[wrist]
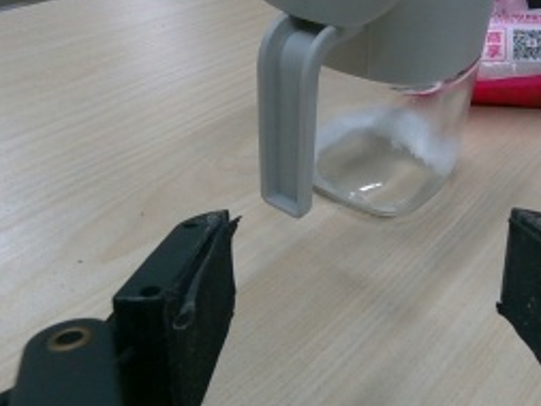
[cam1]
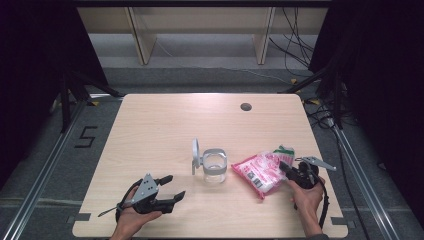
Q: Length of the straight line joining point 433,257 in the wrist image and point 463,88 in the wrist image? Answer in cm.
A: I'd say 7.3 cm.
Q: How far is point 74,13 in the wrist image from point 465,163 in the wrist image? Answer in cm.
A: Looks like 37.6 cm.
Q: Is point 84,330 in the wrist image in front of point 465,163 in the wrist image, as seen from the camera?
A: yes
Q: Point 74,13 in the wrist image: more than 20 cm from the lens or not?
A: yes
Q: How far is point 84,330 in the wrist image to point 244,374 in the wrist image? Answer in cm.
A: Roughly 9.5 cm.
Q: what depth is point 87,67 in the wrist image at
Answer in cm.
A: Maybe 34.9 cm.
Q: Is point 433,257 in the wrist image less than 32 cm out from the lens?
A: yes
